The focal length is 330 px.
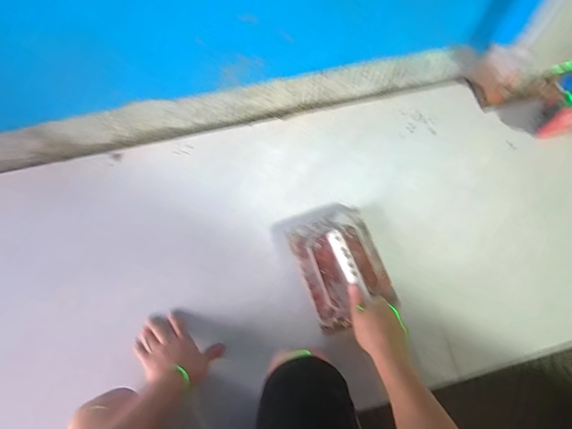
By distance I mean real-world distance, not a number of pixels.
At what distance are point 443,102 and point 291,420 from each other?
752 mm

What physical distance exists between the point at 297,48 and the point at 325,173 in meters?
0.294

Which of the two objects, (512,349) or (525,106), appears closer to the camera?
(512,349)

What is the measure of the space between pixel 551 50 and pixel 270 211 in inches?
27.38

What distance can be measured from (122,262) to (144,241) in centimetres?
6.1

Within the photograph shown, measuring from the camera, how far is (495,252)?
695 millimetres

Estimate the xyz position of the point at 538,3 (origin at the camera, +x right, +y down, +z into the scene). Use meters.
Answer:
(0.446, -0.373, 0.538)

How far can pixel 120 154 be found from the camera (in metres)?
0.790

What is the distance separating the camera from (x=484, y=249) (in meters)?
0.712

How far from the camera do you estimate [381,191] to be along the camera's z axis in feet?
2.683

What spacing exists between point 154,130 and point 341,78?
0.436 meters

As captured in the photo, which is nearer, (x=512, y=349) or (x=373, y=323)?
(x=373, y=323)

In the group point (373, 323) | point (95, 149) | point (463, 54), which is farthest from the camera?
point (95, 149)

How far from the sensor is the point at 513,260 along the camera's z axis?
0.671 metres

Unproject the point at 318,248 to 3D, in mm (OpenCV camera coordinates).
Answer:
(65, 66, 636)

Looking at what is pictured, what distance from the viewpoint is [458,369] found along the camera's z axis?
0.684m

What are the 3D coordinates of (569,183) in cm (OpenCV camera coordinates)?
(63.2, -6.9, 67.0)

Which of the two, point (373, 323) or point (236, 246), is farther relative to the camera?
point (236, 246)

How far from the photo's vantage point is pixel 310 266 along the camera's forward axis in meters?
0.636

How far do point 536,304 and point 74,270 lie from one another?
96.2cm

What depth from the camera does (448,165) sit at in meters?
0.759

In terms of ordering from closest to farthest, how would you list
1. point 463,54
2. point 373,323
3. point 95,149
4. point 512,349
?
1. point 373,323
2. point 512,349
3. point 463,54
4. point 95,149

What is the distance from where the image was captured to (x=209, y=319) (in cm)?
80.2
